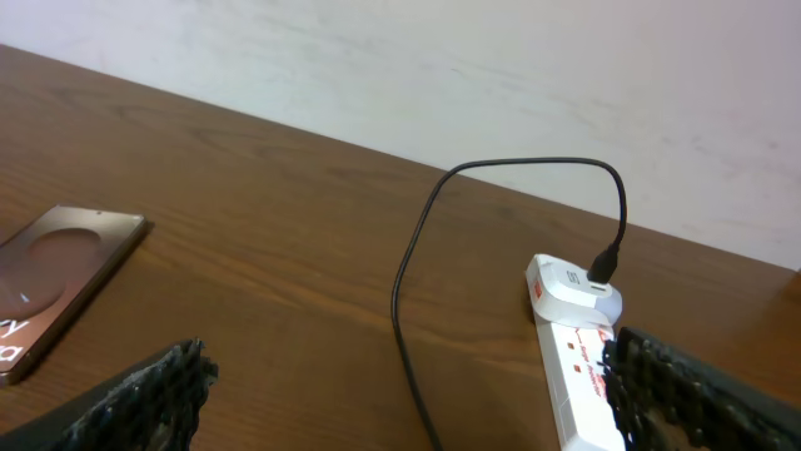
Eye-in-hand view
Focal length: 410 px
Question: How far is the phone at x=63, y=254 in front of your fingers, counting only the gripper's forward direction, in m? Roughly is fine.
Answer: 0.19 m.

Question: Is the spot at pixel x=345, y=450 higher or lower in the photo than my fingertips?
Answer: Lower.

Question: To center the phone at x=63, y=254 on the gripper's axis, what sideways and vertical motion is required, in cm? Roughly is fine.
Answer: Left: 25 cm, then down: 7 cm.

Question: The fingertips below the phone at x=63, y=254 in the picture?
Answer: Yes.

